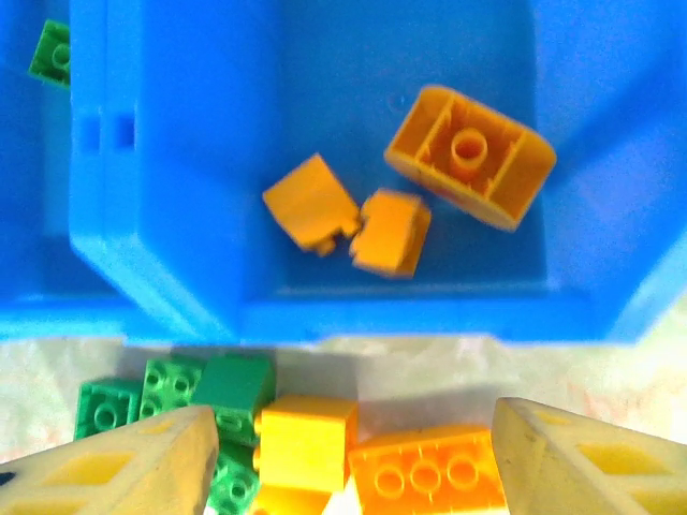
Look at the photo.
What's the depth to the surface at (x=199, y=199)?
Its depth is about 13.9 cm.
What's the depth to the surface at (x=111, y=402)?
Its depth is about 21.4 cm.
What's the depth to the blue tray seen at (x=161, y=268)?
Its depth is about 12.2 cm.
What's the depth to the surface at (x=510, y=481)?
Its depth is about 8.4 cm.
What's the depth to the surface at (x=646, y=388)?
Its depth is about 18.4 cm.
